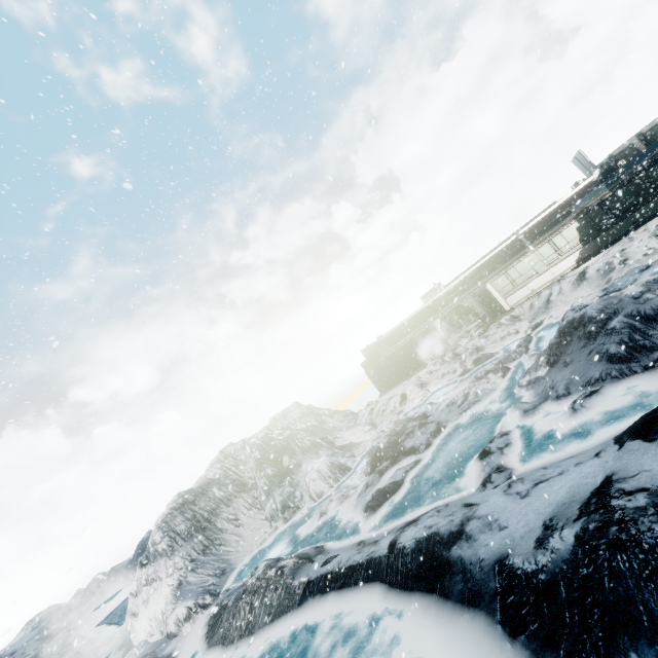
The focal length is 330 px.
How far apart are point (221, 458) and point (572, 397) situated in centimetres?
2576

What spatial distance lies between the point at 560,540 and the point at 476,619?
2118 millimetres

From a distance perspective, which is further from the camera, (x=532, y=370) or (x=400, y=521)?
(x=532, y=370)

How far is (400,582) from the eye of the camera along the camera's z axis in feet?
26.3

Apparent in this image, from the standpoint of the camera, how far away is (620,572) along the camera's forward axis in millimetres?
4477

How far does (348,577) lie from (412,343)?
23093mm

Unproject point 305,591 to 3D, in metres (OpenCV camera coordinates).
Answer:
(-0.74, 8.40, 10.52)

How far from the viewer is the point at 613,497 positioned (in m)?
5.56

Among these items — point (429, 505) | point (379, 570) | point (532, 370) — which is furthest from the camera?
point (532, 370)

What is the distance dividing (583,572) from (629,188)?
87.1ft

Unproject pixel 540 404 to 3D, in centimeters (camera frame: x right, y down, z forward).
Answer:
(734, 263, 1143)

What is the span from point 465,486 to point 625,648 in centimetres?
651

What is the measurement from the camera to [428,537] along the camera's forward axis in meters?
8.34

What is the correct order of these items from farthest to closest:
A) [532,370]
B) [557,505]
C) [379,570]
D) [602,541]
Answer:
1. [532,370]
2. [379,570]
3. [557,505]
4. [602,541]

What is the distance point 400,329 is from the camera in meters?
33.6

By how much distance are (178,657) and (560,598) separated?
15.0m

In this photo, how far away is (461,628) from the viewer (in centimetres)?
606

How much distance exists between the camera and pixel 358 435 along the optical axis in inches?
1017

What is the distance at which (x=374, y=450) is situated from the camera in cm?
1709

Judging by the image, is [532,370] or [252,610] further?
[532,370]

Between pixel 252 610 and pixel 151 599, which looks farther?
pixel 151 599

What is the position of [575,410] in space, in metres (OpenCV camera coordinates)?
(7.24, 2.40, 9.68)

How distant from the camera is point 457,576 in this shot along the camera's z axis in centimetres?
691
